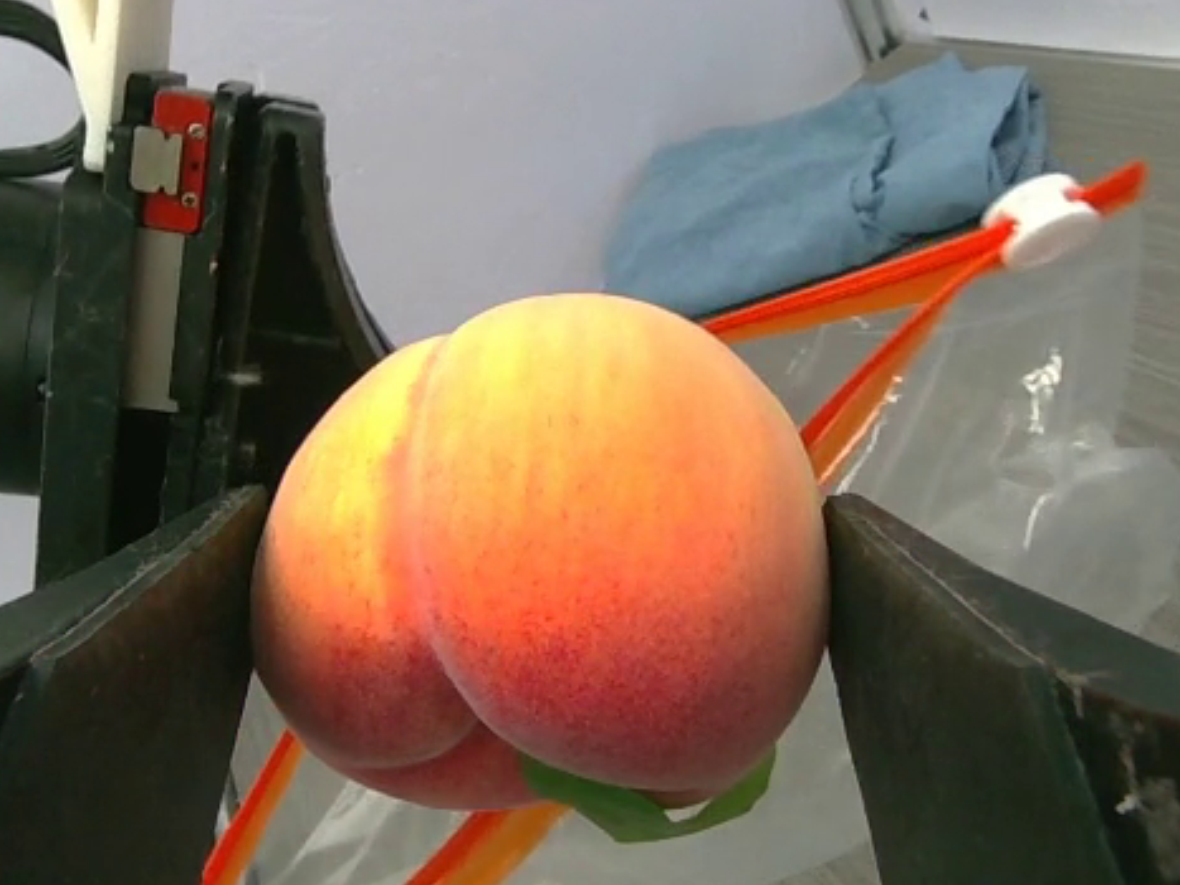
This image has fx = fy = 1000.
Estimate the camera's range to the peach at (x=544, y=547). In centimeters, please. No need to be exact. 11 cm
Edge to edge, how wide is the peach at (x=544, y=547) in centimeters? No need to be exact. 7 cm
